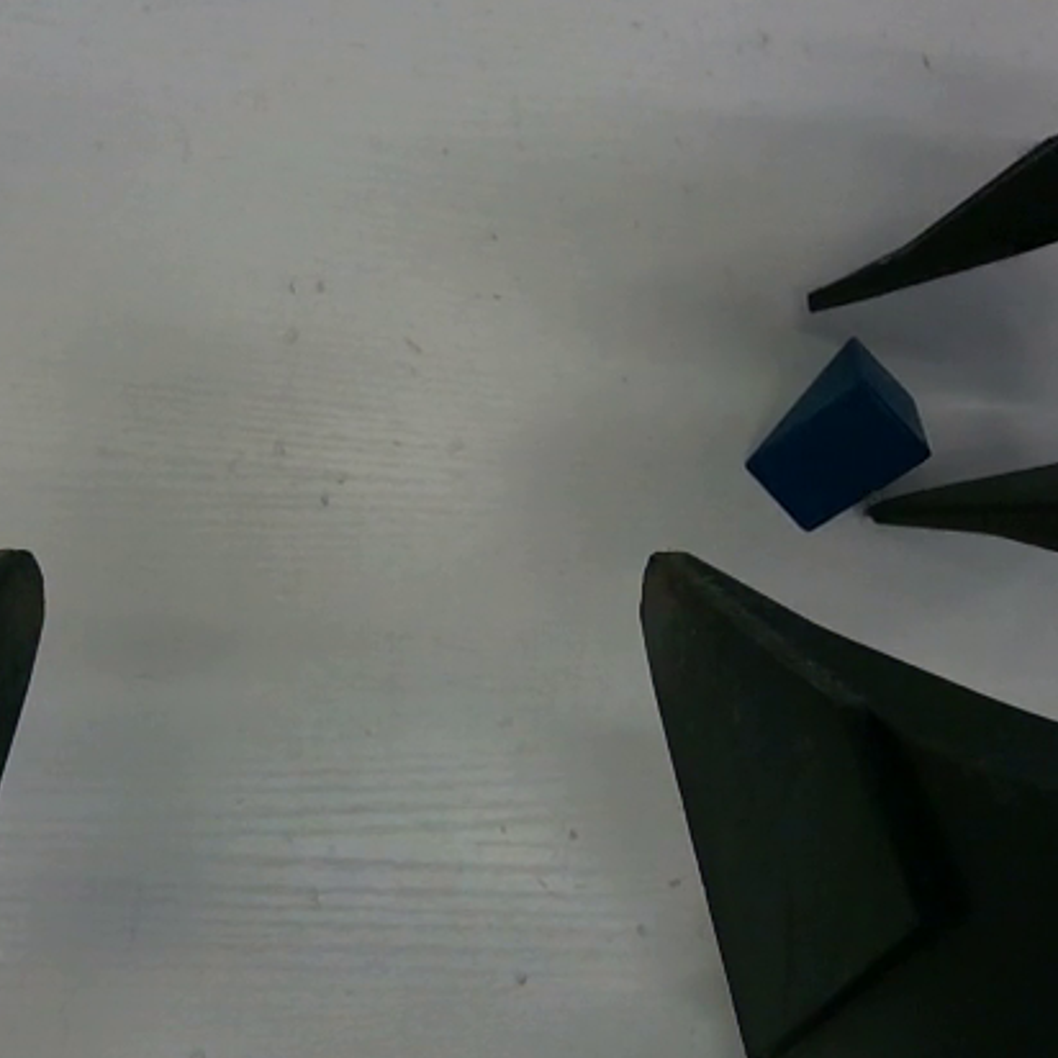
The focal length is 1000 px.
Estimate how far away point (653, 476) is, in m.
0.289
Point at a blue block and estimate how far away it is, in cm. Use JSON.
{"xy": [838, 437], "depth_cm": 28.1}
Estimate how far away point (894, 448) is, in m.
0.276
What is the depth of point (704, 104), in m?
0.307
